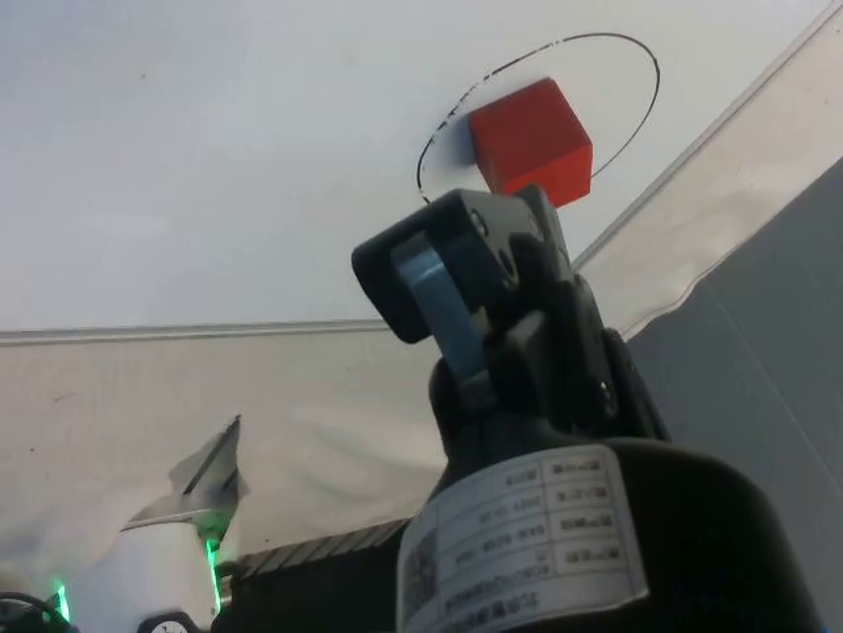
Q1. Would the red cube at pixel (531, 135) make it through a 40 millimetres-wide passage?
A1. No

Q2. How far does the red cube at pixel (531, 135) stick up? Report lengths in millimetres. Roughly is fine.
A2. 53 millimetres

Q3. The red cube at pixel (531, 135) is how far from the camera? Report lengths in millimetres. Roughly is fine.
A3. 420 millimetres

